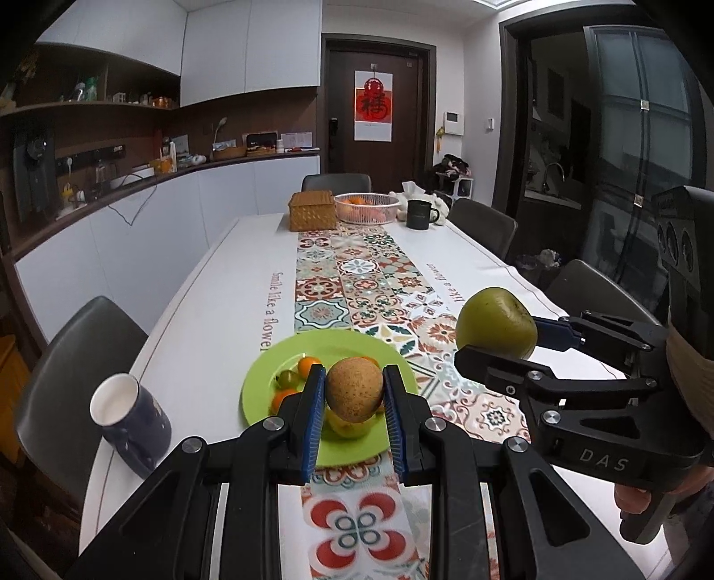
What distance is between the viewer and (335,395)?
107mm

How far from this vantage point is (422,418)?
8.7 centimetres

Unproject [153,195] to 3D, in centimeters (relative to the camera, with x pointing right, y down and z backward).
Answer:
(-101.0, -54.4, -103.4)

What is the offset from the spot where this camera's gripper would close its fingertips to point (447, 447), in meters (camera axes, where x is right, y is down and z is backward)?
(0.027, 0.007, 0.062)

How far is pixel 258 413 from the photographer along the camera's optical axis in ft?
0.955

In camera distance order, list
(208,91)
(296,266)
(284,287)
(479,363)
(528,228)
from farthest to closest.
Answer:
(528,228) > (208,91) > (296,266) > (284,287) > (479,363)

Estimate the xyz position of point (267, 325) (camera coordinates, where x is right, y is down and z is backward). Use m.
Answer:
(-0.150, 0.039, -0.463)

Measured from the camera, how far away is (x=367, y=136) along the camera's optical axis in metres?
2.053

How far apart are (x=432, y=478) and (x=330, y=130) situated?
8.039 ft

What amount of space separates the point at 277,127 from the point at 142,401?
2.138m

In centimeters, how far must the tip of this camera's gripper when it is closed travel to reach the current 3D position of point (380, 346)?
26.6

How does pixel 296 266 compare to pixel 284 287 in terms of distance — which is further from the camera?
pixel 296 266

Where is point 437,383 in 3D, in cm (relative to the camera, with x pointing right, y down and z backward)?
(11.5, 11.0, -35.7)

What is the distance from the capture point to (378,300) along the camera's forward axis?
0.534m

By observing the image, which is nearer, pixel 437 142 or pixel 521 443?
pixel 521 443

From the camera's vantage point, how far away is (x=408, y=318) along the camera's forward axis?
0.486 meters

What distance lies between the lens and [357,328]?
46.0 centimetres

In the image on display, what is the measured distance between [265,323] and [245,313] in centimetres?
5.5

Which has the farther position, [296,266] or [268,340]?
[296,266]

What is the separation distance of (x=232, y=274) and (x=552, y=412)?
67.7 cm

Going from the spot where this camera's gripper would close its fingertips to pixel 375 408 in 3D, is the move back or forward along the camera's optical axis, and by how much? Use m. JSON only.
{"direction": "back", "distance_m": 0.022}

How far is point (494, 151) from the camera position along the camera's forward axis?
62.86 inches

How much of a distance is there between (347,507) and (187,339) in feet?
1.246

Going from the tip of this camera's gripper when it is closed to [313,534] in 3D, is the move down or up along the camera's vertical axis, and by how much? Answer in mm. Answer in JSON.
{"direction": "down", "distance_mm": 183}

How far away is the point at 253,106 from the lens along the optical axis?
1.604 m

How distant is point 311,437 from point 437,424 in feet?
0.137

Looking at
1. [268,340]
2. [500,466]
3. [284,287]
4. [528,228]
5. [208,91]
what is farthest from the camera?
[528,228]
